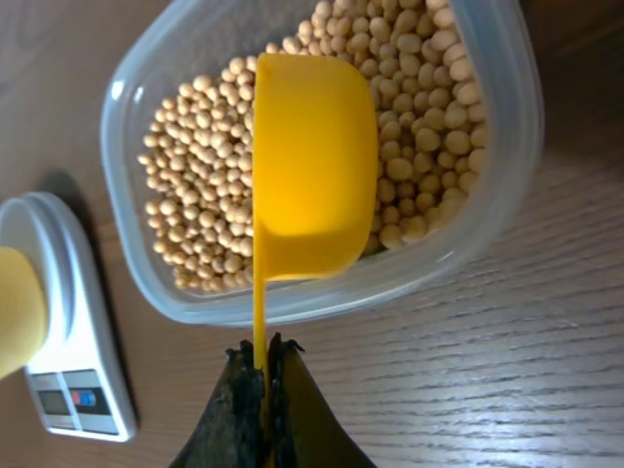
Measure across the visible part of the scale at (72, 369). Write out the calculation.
Real size ≈ 21.5 cm
Edge pixels: (26, 194), (91, 437)
Size in the image = √((91 - 26)² + (437 - 194)²) = 252 px
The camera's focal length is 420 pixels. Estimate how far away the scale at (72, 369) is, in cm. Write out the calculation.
Depth = focal length × real size / size in the image = 420 × 21.5 / 252 = 35.8 cm
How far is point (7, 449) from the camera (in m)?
0.551
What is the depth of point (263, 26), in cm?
15.9
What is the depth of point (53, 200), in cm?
35.5
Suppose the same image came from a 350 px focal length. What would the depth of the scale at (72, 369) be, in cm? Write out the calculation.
Depth = focal length × real size / size in the image = 350 × 21.5 / 252 = 29.9 cm
